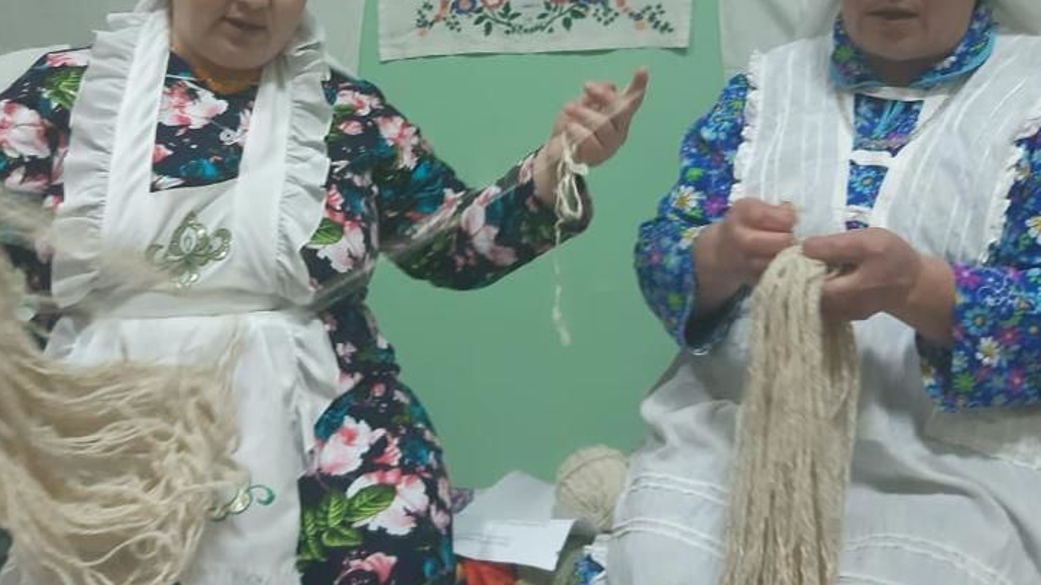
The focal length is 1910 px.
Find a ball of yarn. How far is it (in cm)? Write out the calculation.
Pixel: (592, 485)
Edge pixels: (581, 526), (601, 448)
Size in pixels = √((601 - 581)² + (526 - 448)²) = 81 px
Actual size ≈ 13.0 cm
Depth = focal length · actual size / size in pixels = 1910 · 13.0 / 81 = 306.5 cm
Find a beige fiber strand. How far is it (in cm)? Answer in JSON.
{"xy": [41, 411], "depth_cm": 254.5}
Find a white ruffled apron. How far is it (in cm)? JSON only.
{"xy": [201, 314], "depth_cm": 274.8}
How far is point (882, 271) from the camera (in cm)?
244.4
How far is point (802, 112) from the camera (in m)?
2.766
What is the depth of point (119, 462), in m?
2.566
